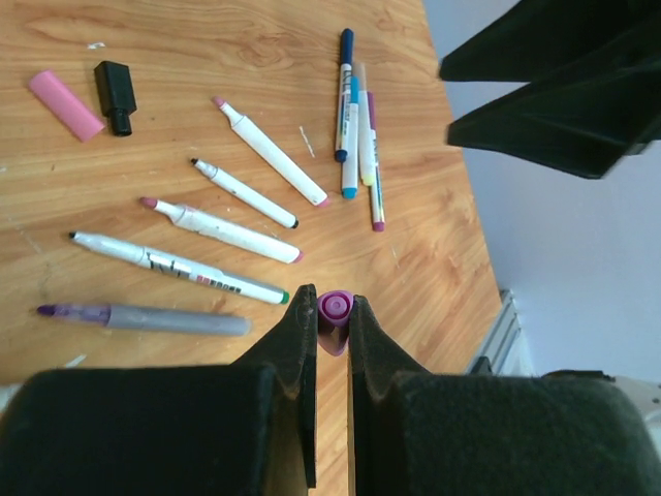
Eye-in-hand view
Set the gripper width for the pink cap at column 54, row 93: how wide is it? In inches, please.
0.5 in
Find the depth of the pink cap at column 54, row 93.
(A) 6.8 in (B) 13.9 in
A
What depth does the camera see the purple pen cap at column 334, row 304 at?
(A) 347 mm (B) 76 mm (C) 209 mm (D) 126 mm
D
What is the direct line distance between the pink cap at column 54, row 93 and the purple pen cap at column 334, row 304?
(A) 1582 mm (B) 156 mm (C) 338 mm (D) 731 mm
B
